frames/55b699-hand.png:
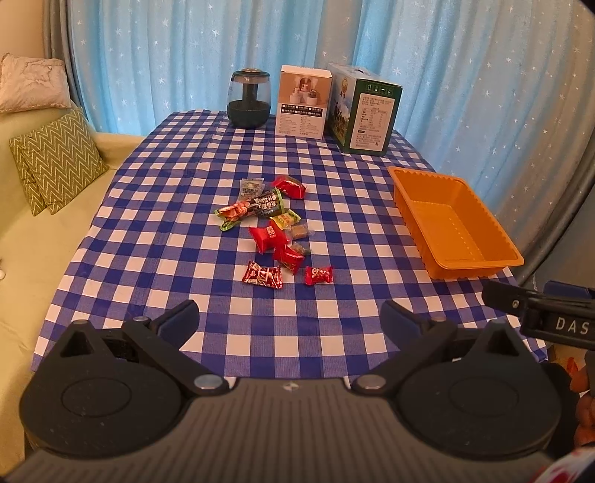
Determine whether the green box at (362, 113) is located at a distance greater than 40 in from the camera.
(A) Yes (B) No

(B)

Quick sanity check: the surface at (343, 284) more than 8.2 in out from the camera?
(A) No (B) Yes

(B)

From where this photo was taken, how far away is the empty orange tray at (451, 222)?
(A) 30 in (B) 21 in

(B)

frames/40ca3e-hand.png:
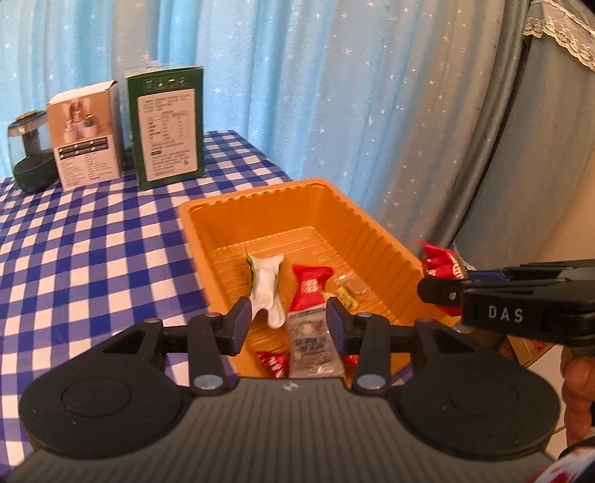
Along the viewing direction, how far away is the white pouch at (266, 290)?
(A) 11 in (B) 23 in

(A)

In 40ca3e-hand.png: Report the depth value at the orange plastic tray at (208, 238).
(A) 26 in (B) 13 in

(B)

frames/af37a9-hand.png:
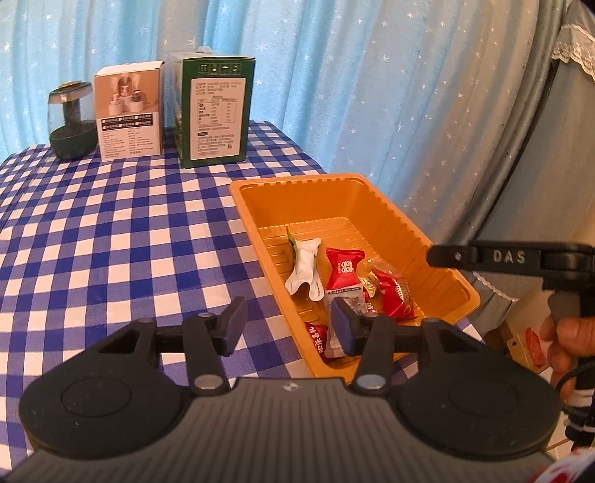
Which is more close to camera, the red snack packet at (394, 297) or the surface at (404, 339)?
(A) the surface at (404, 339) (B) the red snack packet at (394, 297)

(A)

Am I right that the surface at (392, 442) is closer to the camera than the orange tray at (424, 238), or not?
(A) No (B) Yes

(B)

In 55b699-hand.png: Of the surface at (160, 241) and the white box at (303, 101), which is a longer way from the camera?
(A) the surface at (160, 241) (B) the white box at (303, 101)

(B)

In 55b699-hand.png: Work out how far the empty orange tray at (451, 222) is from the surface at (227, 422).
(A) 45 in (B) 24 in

(B)

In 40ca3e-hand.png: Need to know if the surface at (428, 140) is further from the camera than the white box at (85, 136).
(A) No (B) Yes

(B)

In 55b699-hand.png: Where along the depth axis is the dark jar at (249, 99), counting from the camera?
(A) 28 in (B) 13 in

(A)

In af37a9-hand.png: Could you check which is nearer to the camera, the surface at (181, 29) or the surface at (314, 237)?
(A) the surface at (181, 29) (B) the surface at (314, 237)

(B)

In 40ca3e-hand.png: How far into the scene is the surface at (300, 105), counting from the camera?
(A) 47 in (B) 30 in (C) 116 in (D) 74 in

(B)

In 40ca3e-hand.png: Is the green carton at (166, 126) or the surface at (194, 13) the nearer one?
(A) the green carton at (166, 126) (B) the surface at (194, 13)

(A)

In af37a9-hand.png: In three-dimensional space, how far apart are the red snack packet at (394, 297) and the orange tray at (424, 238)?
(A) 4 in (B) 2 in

(A)

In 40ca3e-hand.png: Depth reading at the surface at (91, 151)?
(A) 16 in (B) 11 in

(A)

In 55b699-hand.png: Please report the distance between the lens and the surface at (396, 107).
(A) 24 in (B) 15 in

(A)

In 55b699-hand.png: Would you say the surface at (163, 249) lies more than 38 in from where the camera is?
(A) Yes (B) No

(B)

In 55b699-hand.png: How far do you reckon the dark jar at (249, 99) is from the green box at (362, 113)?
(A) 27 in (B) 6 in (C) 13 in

(C)

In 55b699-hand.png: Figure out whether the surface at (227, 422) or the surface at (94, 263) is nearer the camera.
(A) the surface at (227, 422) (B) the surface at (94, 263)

(A)

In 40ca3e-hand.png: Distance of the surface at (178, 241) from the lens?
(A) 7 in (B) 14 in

(B)

